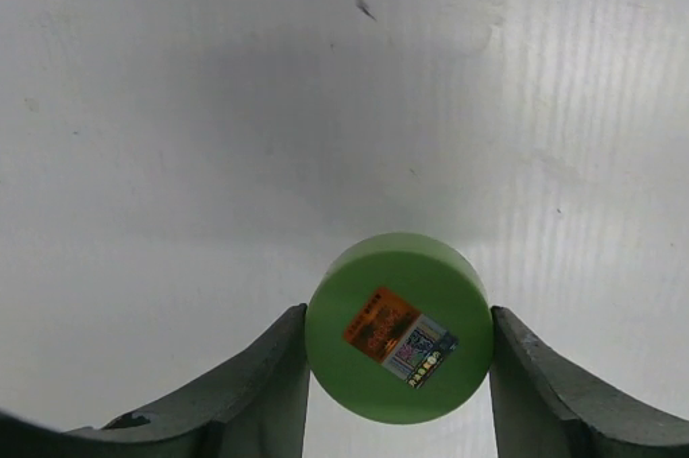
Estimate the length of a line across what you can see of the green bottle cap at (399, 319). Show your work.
Actual size ≈ 5.1 cm
Endpoints: (399, 233), (399, 423)
Size in pixels = 423 − 233 = 190 px
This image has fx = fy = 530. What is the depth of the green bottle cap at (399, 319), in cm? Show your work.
Depth = focal length × actual size ÷ size in pixels = 530 × 5.1 ÷ 190 = 14.2 cm
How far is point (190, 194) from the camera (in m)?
0.169
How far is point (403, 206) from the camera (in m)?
0.171
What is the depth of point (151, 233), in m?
0.175
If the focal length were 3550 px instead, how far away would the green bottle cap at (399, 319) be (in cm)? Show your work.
Depth = focal length × actual size ÷ size in pixels = 3550 × 5.1 ÷ 190 = 95.3 cm
